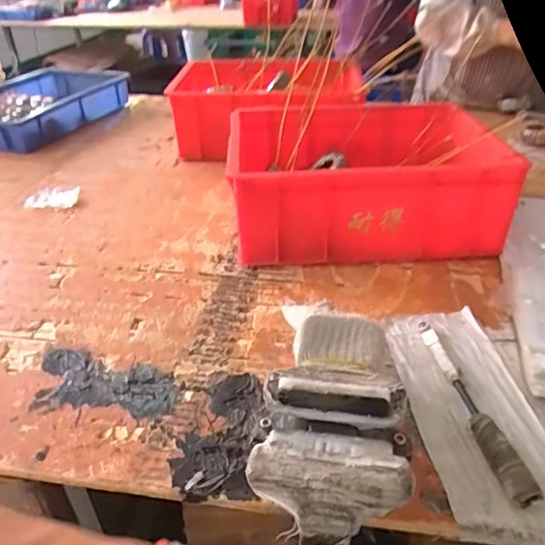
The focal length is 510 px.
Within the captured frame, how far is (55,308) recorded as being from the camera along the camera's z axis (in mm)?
672

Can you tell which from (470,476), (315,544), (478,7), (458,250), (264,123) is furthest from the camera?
(478,7)

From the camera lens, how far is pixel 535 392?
51.9 cm

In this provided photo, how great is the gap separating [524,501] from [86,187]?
876mm

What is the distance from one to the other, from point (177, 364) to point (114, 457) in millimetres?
129

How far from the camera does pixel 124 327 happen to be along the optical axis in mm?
638

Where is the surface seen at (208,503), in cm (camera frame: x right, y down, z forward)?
(-5.7, 20.6, 45.4)

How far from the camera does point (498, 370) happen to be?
22.19 inches

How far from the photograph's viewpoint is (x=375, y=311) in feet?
2.147

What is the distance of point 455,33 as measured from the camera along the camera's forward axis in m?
1.144

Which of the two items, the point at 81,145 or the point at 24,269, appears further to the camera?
the point at 81,145

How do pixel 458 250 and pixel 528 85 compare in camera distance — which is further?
pixel 528 85

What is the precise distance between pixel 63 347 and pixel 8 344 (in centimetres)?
7.0

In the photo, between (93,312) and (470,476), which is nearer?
(470,476)

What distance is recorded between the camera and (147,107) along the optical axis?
1.369 metres

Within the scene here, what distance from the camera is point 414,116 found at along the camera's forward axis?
0.884 meters

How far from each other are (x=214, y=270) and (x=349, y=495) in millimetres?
459

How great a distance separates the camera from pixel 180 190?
94.7 centimetres

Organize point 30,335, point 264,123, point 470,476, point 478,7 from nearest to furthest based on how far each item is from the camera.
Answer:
point 470,476, point 30,335, point 264,123, point 478,7

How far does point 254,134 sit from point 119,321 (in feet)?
1.313

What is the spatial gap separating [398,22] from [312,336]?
3.252ft

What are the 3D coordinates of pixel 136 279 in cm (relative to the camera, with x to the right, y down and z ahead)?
(-19.4, 1.0, 72.7)

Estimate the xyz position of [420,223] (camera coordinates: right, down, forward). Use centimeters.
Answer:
(20.8, -6.9, 71.8)
